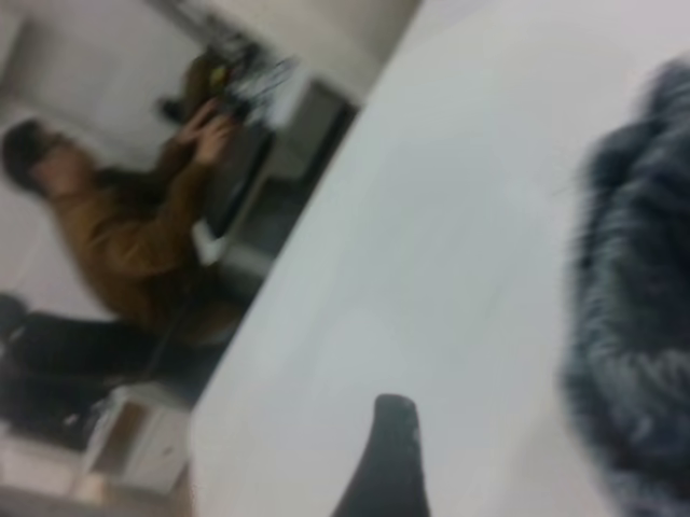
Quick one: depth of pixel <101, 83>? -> 285.7cm.
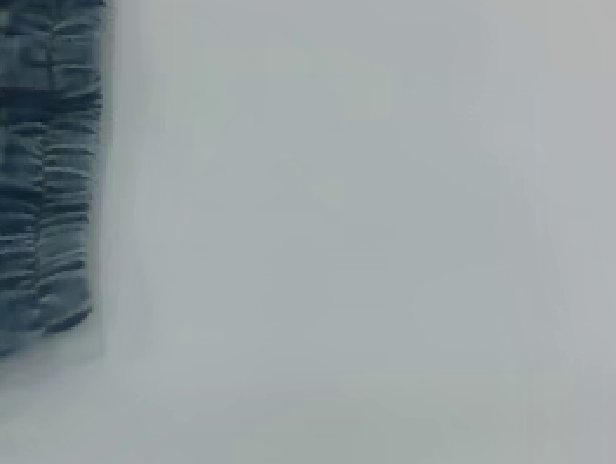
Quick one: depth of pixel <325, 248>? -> 49.1cm.
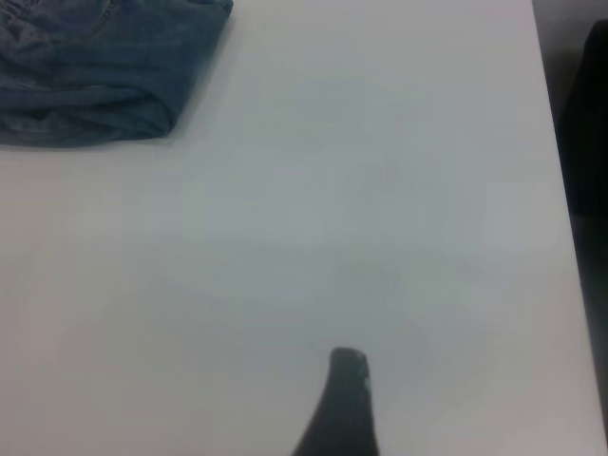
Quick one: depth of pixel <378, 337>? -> 41.9cm.
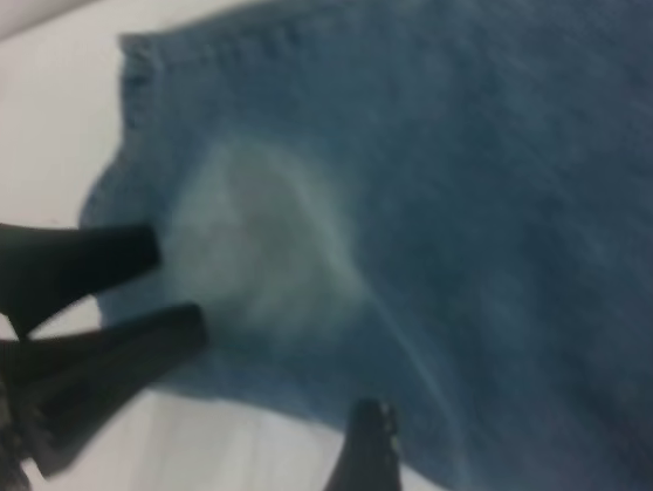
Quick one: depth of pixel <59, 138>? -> 57.8cm.
